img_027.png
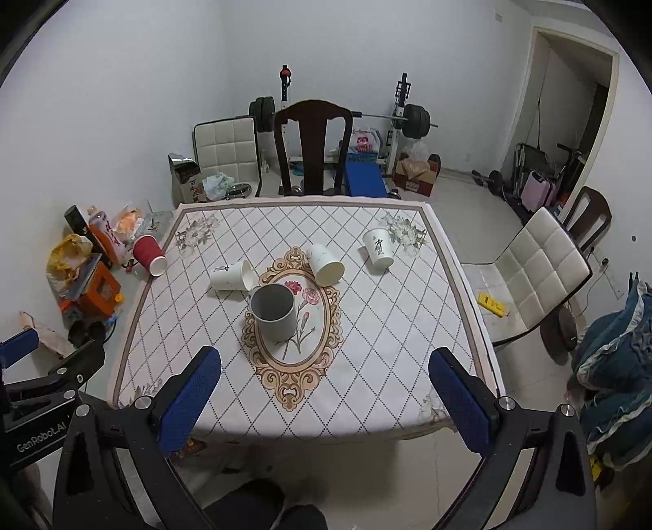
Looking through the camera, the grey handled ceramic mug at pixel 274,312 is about 19.1 inches away.
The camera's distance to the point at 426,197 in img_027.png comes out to 84.2 inches.
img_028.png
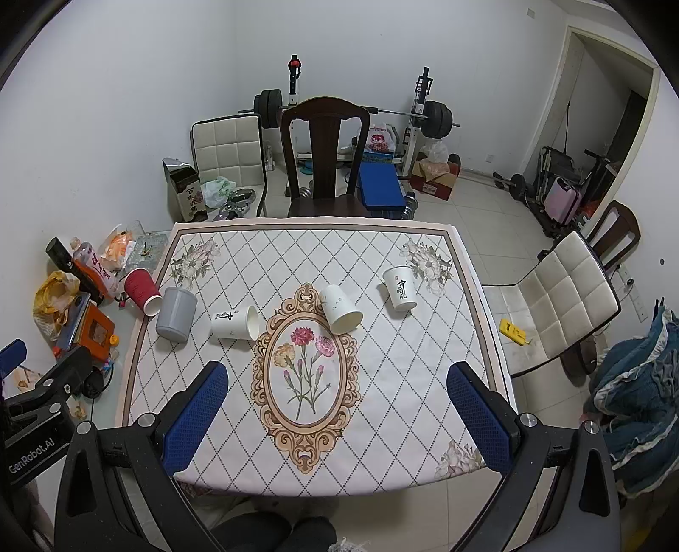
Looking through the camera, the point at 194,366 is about 18.9 inches away.
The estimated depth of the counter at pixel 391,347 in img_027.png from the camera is 19.6 inches.
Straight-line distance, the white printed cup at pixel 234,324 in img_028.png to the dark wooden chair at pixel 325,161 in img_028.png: 38.8 inches.
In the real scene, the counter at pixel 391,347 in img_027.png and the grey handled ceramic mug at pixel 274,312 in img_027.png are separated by 9.9 inches, point to point.
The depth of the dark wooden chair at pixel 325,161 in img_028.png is 46.2 inches.
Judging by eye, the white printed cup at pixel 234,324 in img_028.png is 18.9 inches from the camera.
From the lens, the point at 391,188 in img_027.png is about 84.5 inches away.
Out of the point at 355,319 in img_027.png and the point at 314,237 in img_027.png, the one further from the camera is the point at 314,237 in img_027.png.
